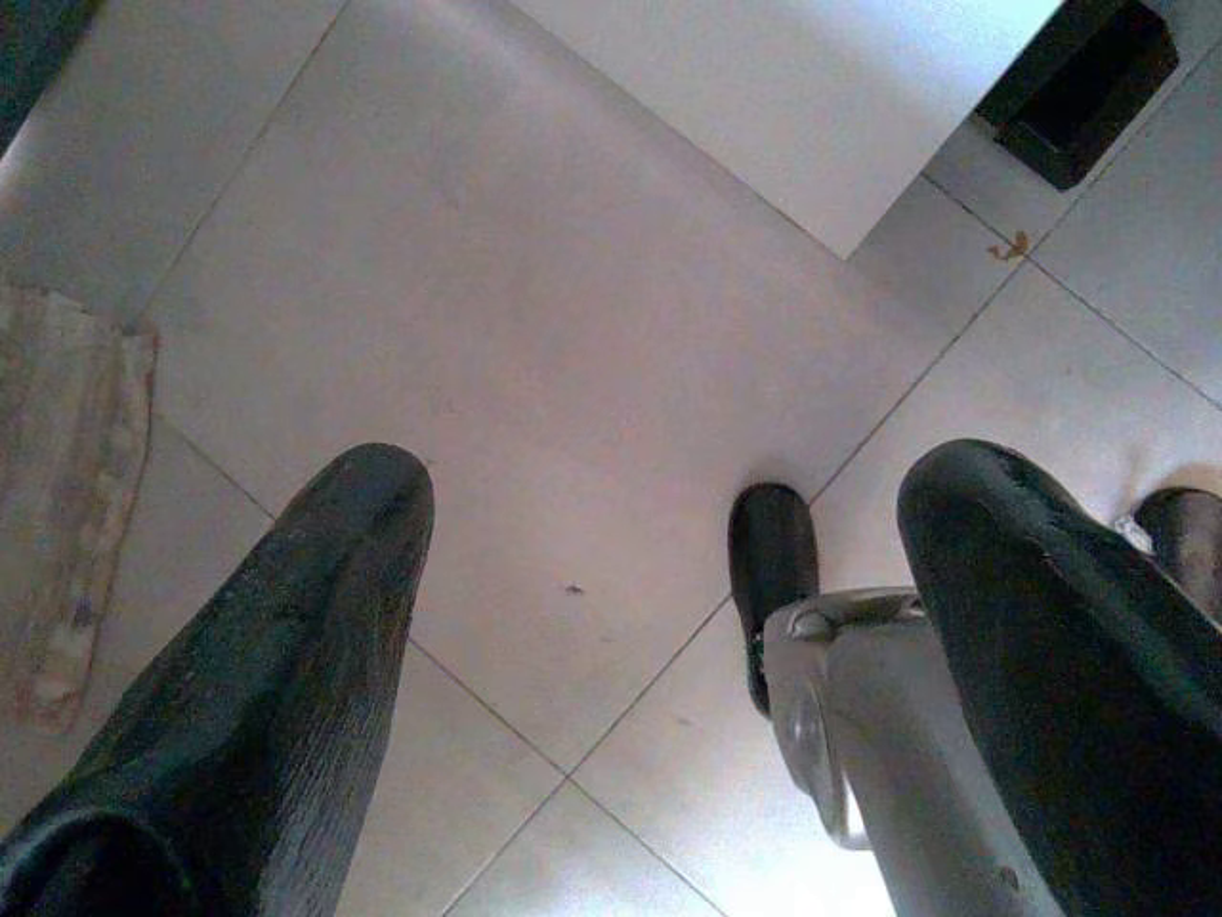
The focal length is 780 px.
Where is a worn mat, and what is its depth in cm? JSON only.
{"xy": [67, 497], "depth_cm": 70.9}
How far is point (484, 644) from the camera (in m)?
0.67
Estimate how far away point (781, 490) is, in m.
0.62
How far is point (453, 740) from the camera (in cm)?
68.0
